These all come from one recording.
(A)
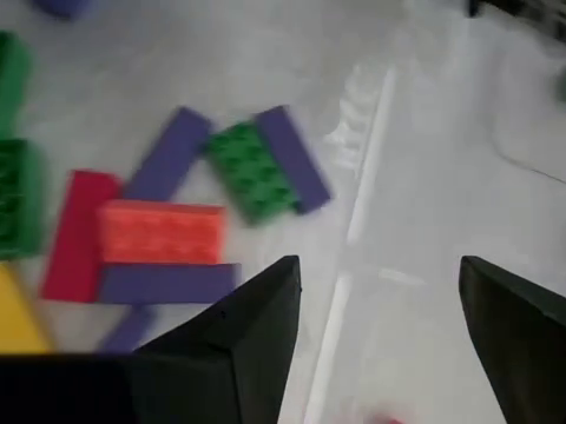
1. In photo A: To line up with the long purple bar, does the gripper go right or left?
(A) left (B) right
A
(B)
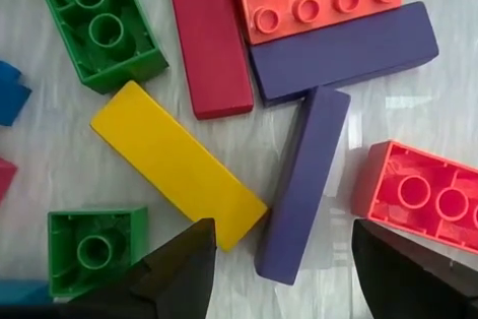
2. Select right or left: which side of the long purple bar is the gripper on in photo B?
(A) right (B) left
B
